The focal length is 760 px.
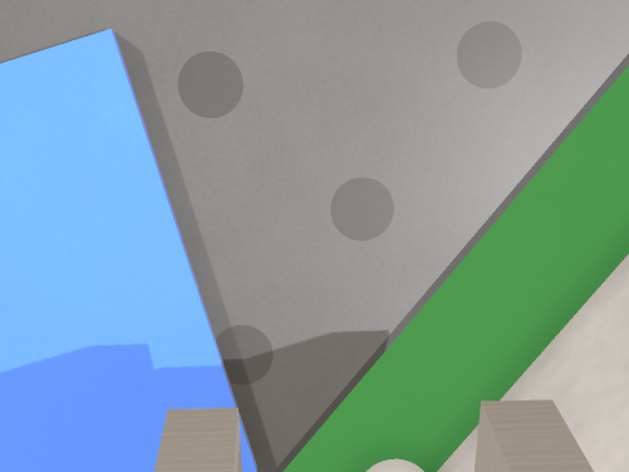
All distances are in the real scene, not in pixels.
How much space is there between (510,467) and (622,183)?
83.2cm

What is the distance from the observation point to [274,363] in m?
0.136

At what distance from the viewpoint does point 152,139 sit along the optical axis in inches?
5.12

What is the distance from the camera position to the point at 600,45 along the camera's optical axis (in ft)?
0.437

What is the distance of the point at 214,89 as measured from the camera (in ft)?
0.426

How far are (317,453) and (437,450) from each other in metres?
0.141

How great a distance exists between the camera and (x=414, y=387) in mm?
872

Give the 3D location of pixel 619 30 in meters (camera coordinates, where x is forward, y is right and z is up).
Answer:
(0.133, 0.052, 0.035)

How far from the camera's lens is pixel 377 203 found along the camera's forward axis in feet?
0.440

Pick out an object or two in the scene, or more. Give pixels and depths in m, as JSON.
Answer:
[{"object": "tile", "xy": [1, 314], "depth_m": 0.129}]

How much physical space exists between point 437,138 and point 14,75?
0.238 feet

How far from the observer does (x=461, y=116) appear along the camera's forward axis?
0.437 ft

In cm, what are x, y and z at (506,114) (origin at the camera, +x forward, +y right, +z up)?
(13.4, 3.3, 2.1)

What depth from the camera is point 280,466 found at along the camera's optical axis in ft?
0.457
